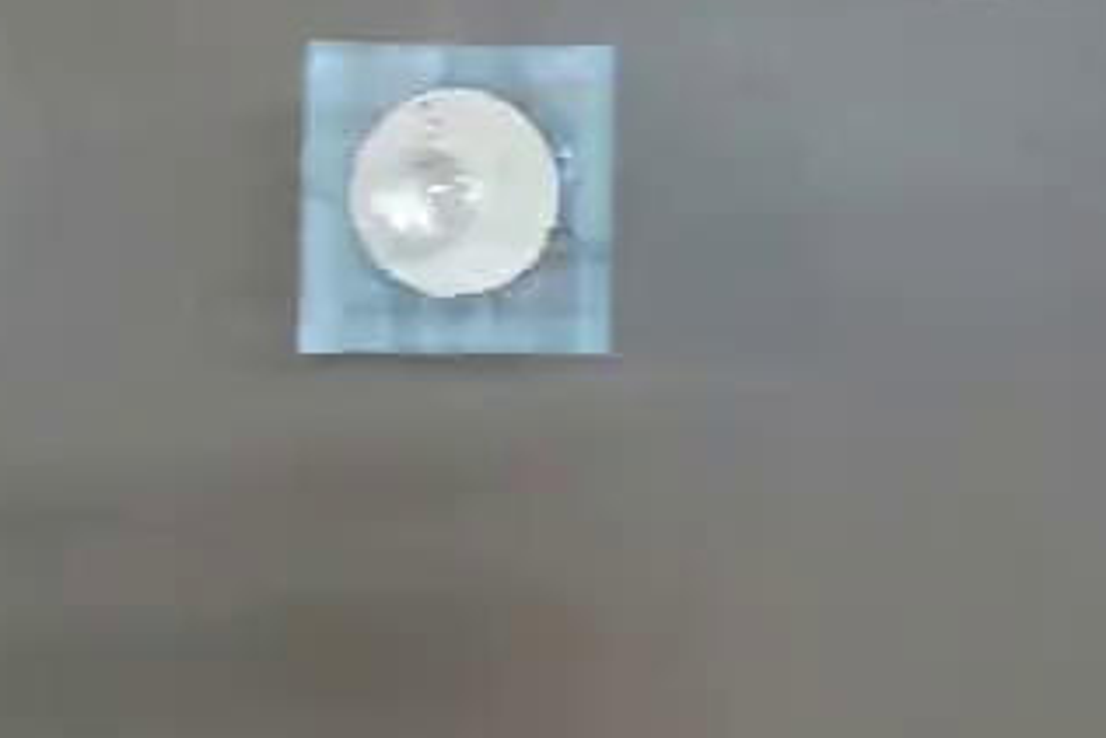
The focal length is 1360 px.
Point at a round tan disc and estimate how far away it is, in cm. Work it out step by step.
Pixel: (453, 183)
Opposite edges: (351, 192), (558, 192)
Apparent size = 558 − 351 = 207 px
Real size ≈ 8.3 cm
Depth = focal length × real size / apparent size = 1360 × 8.3 / 207 = 54.5 cm
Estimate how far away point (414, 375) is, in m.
0.68
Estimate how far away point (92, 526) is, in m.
0.69
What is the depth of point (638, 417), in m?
0.67
